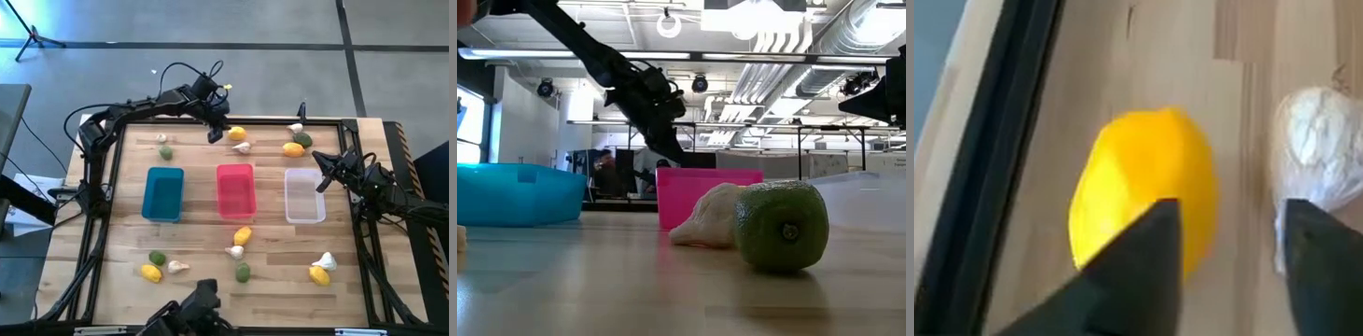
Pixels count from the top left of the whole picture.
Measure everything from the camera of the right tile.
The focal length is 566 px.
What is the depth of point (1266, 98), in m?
0.240
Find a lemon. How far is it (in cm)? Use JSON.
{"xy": [1141, 189], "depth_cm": 17.7}
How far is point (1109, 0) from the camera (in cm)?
25.7
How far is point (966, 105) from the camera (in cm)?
22.2
